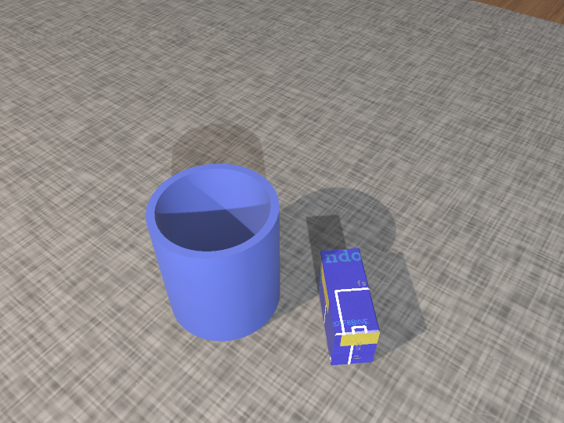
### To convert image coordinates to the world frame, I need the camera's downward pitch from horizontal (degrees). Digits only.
46

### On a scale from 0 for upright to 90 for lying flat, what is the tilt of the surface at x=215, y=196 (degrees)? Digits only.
0

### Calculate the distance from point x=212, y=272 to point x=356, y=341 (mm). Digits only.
84

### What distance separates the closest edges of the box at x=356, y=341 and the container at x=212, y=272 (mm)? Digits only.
24

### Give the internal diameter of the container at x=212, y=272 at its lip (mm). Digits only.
59

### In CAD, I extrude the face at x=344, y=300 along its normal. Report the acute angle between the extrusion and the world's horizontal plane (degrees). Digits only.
90

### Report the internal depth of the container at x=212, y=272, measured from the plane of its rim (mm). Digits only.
71

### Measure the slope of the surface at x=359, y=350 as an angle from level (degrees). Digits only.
90

